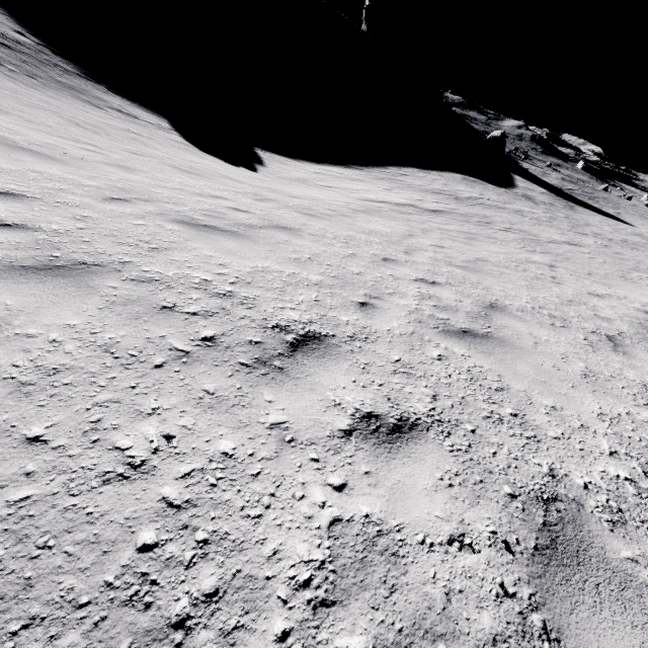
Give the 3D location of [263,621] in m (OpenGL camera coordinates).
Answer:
(-0.23, -1.15, -1.26)

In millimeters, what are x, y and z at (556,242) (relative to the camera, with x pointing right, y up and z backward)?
(11710, 4108, -16328)

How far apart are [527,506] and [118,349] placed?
286 centimetres

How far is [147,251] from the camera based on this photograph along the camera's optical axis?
361 centimetres

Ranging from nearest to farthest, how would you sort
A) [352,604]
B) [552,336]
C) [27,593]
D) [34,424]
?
[27,593] → [352,604] → [34,424] → [552,336]

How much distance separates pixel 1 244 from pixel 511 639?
14.6 feet

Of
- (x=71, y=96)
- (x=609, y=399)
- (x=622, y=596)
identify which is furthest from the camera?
(x=71, y=96)

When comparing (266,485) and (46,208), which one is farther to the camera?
(46,208)

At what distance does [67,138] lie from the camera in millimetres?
8070

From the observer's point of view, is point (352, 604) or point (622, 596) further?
point (622, 596)

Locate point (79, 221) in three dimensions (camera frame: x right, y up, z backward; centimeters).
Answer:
(-287, 121, -380)

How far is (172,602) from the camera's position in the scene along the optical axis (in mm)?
1230

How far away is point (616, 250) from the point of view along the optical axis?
18.4m

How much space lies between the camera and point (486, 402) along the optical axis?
2957mm

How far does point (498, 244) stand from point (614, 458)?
37.7 ft

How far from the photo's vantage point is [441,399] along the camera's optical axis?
9.22 ft

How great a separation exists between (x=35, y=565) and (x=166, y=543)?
44 cm

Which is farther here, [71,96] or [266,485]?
[71,96]

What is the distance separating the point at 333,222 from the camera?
864cm

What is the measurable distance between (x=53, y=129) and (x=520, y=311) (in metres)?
12.1

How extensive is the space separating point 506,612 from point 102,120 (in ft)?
56.4

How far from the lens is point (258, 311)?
314 centimetres

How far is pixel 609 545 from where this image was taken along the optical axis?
199cm
